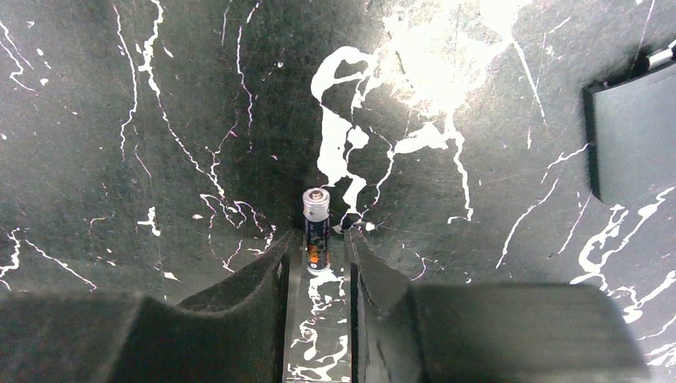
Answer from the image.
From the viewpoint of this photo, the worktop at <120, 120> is 11.5 centimeters away.
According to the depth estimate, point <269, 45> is 10.3 centimeters from the camera.
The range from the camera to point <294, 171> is 13.1 centimeters.
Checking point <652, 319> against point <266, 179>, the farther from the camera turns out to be point <652, 319>.
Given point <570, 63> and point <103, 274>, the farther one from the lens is point <103, 274>.
